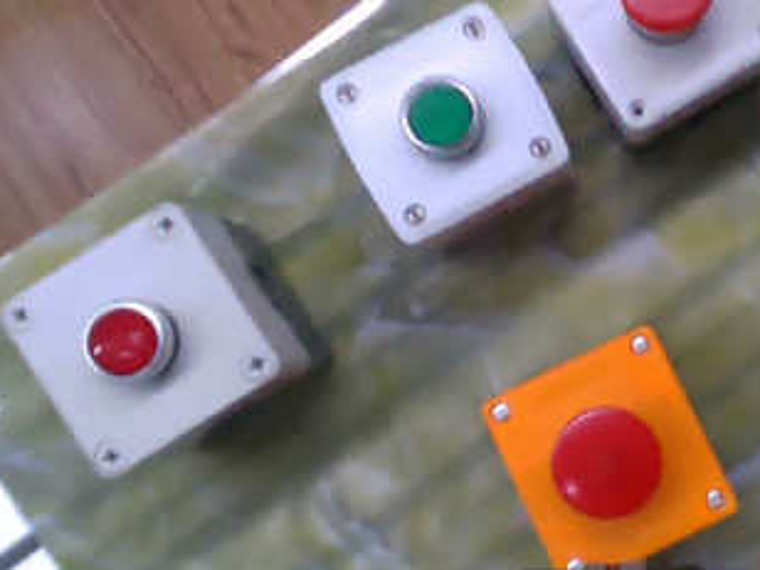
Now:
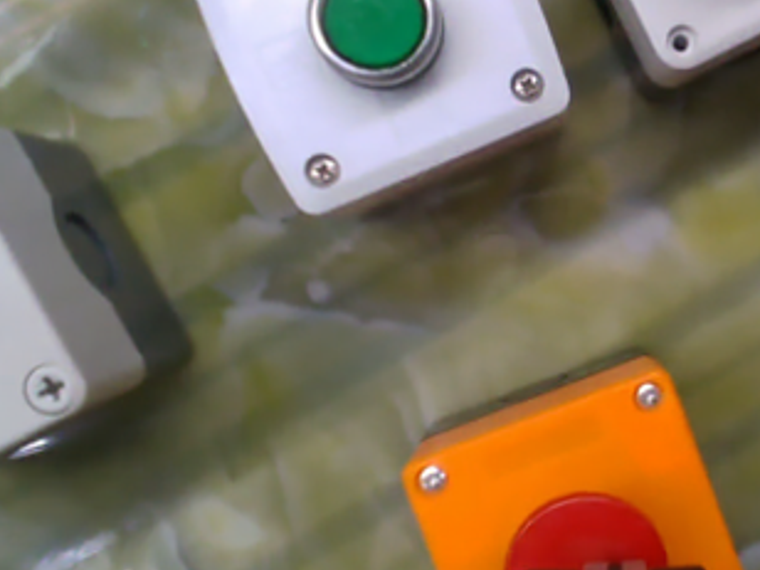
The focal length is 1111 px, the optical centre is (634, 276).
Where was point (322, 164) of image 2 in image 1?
[414, 210]
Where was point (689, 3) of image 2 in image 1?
[641, 86]
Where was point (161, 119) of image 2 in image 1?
[303, 205]
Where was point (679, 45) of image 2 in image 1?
[637, 113]
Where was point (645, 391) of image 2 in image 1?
[638, 342]
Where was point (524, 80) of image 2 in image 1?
[538, 144]
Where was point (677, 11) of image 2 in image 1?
[633, 91]
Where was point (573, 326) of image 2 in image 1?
[596, 320]
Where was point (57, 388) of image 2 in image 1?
[261, 363]
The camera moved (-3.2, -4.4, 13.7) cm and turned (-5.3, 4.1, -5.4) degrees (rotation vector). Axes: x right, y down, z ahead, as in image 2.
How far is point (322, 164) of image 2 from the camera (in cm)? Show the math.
In image 1: (414, 210)
Lens distortion: small
Corrected for the turn = (414, 210) rotated by (5.3, -4.1, 5.4) degrees = (340, 79)
Disparity in y = 79 - 164 = -85 px
Pixels from centre = 79 - 276 = -197 px
Depth = (focal length * move down - pixels from centre * move ahead) / disparity = (1111 * (-4.4) - (-197) * 13.7) / (-85) = (-4888.4 - (-2698.9)) / (-85) = -2189.5 / (-85) = 25.8 cm
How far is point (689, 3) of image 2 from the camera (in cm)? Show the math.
In image 1: (641, 86)
Lens distortion: small
Corrected for the turn = (641, 86) rotated by (5.3, -4.1, 5.4) degrees = (584, -24)
Disparity in x = 584 - 689 = -105 px
Pixels from centre = 584 - 634 = -50 px
Depth = (focal length * move right - pixels from centre * move ahead) / disparity = (1111 * (-3.2) - (-50) * 13.7) / (-105) = (-3555.2 - (-685)) / (-105) = -2870.2 / (-105) = 27.3 cm
